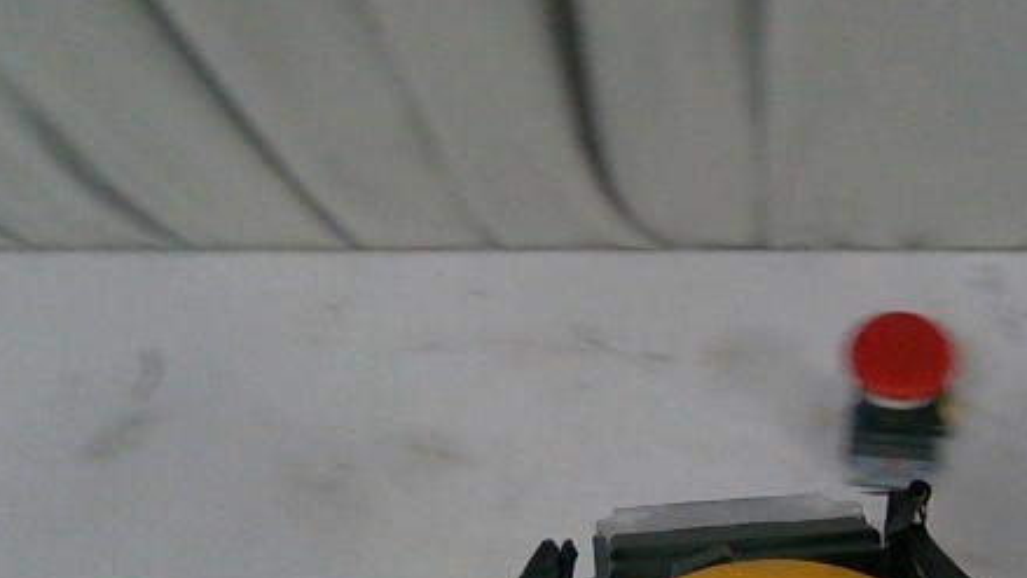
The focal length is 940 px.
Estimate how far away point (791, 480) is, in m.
0.39
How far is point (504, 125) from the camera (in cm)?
39.3
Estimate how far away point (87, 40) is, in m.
0.39
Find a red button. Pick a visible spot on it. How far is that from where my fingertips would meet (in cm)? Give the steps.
Where the fingertips would meet: pixel (691, 553), depth ≈ 10.0 cm
Red button: pixel (901, 349), depth ≈ 32.4 cm
Ahead = object depth − fingertip depth = 32.4 − 10.0 = 22.4 cm
Right of the fingertips ≈ 9.1 cm
Down from the fingertips ≈ -2.0 cm
Total distance = √(ahead² + right² + down²) = √(22.4² + 9.1² + (-2.0)²) = 24.3 cm
